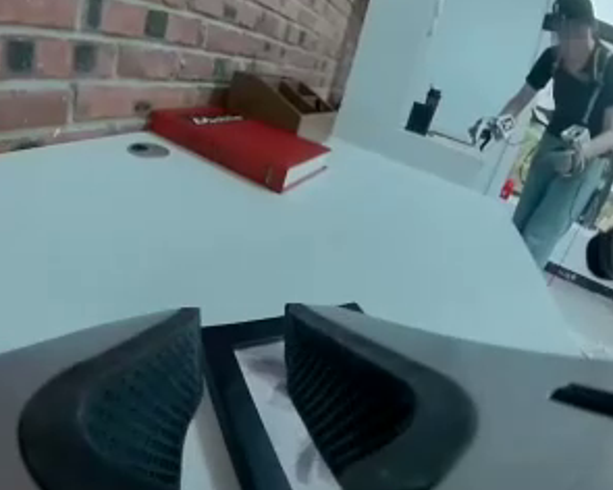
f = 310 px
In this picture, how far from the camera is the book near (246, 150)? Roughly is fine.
around 37cm

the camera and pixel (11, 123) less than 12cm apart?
no

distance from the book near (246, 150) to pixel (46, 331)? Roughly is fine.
around 30cm

